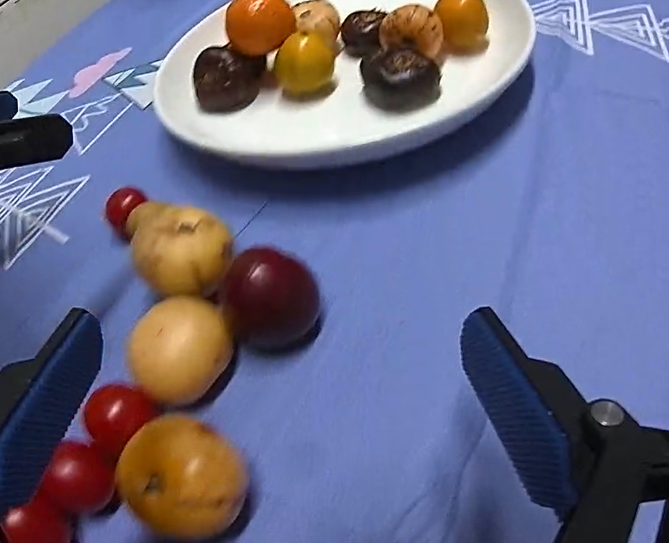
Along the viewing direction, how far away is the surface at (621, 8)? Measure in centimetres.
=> About 29.7 centimeters
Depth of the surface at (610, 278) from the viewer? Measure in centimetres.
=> About 17.9 centimeters
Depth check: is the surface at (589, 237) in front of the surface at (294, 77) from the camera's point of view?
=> Yep
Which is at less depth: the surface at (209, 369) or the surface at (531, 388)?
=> The surface at (531, 388)
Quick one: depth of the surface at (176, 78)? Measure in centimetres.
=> About 30.5 centimeters
